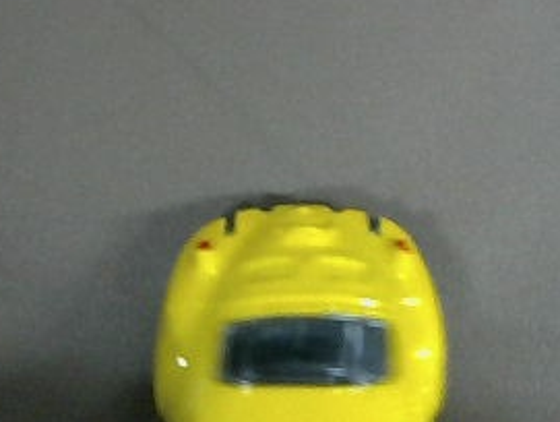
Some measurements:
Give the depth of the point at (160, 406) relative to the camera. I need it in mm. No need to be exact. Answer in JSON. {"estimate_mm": 155}
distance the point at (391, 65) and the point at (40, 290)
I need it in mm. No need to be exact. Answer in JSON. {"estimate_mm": 76}
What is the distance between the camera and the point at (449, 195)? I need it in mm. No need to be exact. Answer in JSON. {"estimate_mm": 174}
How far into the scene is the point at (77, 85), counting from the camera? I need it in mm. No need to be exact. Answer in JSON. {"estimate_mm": 178}
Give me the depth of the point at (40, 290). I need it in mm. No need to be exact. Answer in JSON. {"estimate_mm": 179}
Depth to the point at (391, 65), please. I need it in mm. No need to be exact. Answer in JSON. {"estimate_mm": 174}
